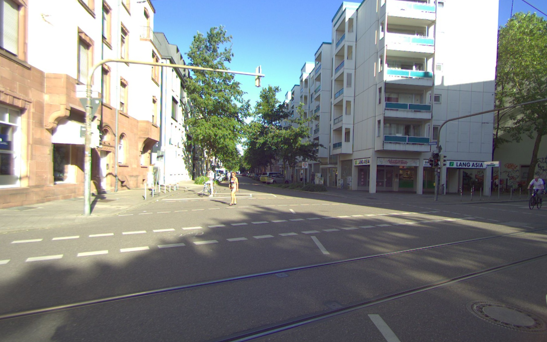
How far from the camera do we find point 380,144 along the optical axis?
84.4 feet

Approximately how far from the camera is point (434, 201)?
18456mm

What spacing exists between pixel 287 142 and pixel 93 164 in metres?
21.6

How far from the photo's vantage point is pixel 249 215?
987cm

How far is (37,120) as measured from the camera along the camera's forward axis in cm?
1208

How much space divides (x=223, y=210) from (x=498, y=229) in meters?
8.70

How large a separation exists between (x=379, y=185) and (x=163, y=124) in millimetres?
24342

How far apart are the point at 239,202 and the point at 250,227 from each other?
6333 millimetres

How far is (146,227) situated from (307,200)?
9702 millimetres

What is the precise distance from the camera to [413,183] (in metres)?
32.1

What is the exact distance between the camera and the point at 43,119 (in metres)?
12.3

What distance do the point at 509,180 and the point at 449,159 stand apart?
61.4 ft

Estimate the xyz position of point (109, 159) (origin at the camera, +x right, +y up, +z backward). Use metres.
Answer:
(-10.39, 0.67, -18.80)

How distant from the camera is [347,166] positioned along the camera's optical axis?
108 ft

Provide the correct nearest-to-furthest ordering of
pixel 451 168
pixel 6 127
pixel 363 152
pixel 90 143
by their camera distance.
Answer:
pixel 90 143 < pixel 6 127 < pixel 363 152 < pixel 451 168

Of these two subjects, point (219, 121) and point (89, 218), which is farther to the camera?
point (219, 121)

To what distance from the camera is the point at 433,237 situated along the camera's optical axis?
721 centimetres

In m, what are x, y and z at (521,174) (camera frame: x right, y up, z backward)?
(32.15, -0.43, -38.58)

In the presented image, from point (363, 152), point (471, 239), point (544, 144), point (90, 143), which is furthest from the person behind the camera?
point (544, 144)

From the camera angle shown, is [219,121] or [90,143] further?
[219,121]

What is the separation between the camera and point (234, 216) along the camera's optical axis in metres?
9.61

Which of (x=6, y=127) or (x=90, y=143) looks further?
(x=6, y=127)

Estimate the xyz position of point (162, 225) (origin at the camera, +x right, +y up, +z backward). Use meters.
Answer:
(-3.01, -1.42, -8.02)
